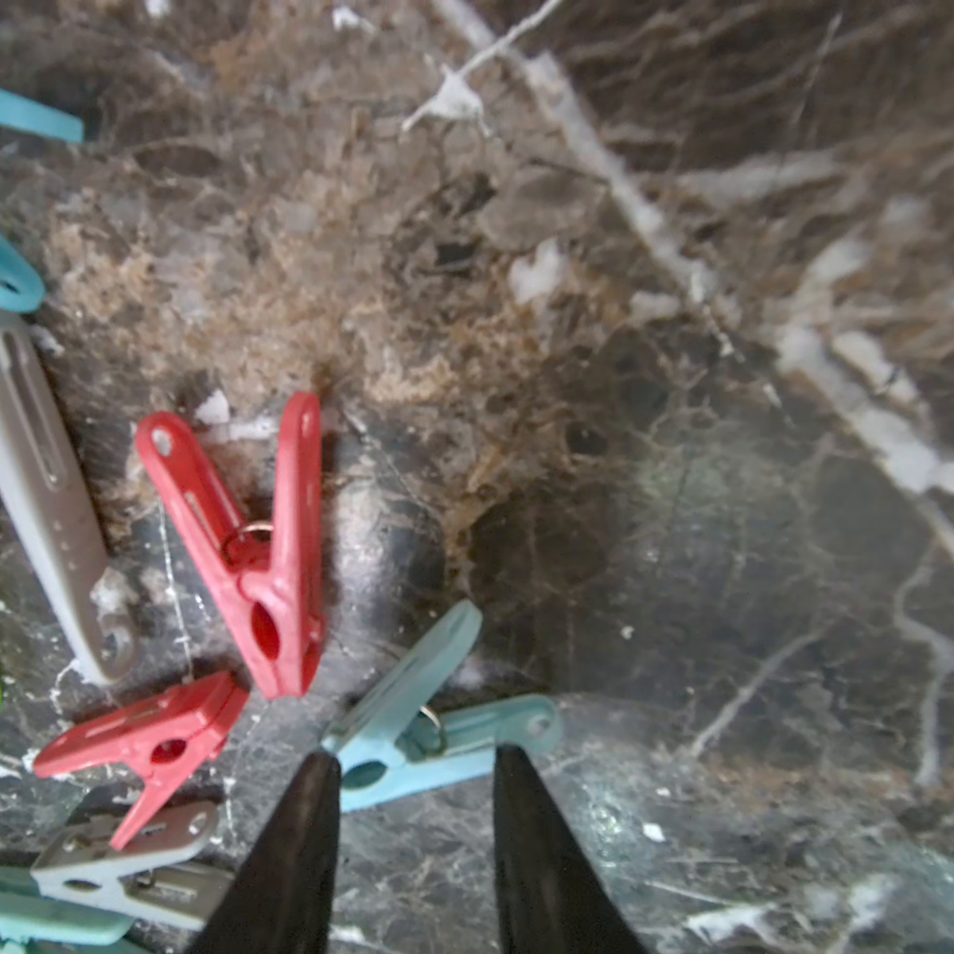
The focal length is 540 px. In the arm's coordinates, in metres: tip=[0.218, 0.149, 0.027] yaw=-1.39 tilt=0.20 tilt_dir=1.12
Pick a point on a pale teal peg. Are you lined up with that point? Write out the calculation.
Pale teal peg: at (402, 702)
Where the gripper would land: (426, 724)
Offset right in the picture ≈ -0.005 m
Offset up in the picture ≈ 0.008 m
Picture right, in the arm's axes = (cos(yaw), sin(yaw)) = (cos(-1.39), sin(-1.39)) = (0.180, -0.984)
Picture up, in the arm's axes = (-sin(yaw), cos(yaw)) = (0.984, 0.180)
Move = offset right × picture right + offset up × picture up = -0.005 × (0.180, -0.984) + 0.008 × (0.984, 0.180) = (0.007, 0.006) m
New position = tip + move = (0.218, 0.149) + (0.007, 0.006) = (0.225, 0.155) m
Length of the move = √(0.007² + 0.006²) = 0.009 m
Lined up (within 0.02 m)? 0.009 < 0.02, so yes
